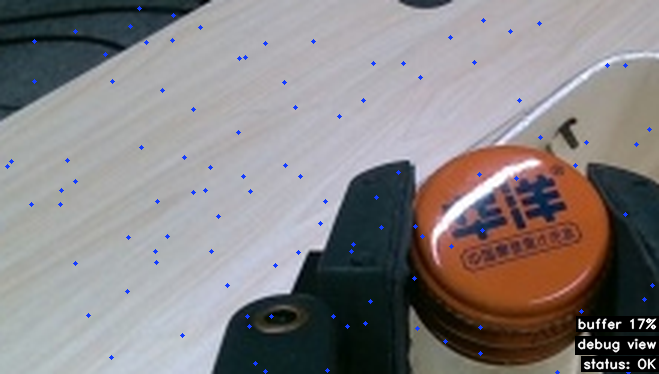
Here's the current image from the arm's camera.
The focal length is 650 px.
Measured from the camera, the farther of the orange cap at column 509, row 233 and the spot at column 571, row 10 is the spot at column 571, row 10.
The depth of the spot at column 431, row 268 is 8.6 centimetres.
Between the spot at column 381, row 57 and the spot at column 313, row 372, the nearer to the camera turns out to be the spot at column 313, row 372.
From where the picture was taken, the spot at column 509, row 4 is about 40.0 centimetres away.
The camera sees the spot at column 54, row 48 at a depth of 137.0 centimetres.
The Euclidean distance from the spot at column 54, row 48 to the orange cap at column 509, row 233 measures 142.3 centimetres.
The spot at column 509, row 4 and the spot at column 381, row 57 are 9.2 centimetres apart.
